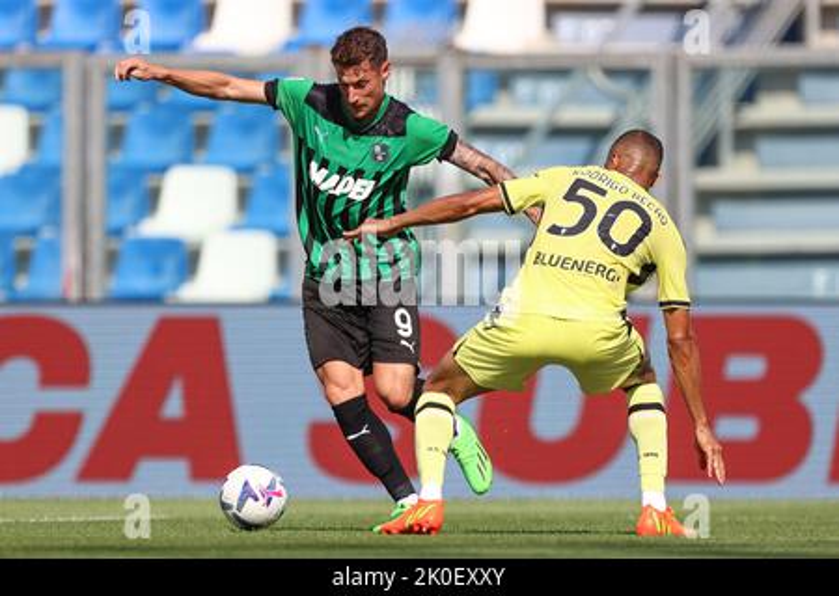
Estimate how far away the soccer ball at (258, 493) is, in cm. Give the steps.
Edge pixels: (218, 497), (288, 497)
Actual size ≈ 31.1 cm
Size in the image = 288 - 218 = 70 px
Focal length ≈ 2480 px
Distance from the camera = focal length * actual size / size in the image = 2480 * 31.1 / 70 = 1101.8 cm
